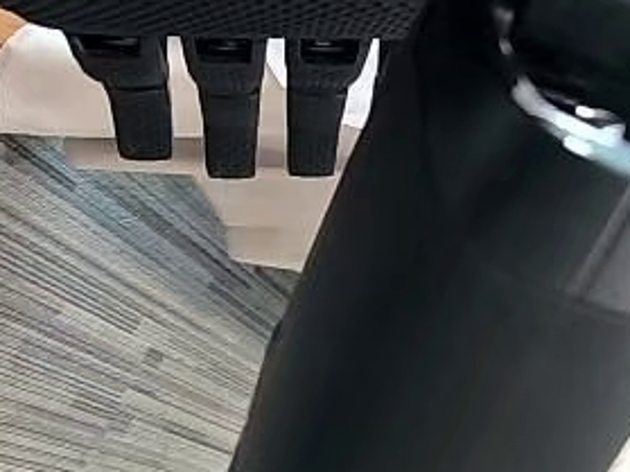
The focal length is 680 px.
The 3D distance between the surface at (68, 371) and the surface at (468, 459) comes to 98.8 centimeters.
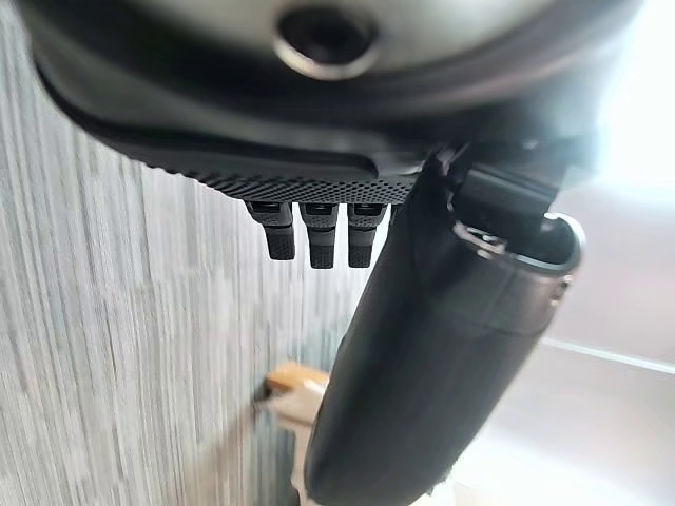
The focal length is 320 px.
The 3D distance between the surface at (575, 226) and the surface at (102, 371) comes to 80.7 centimeters.
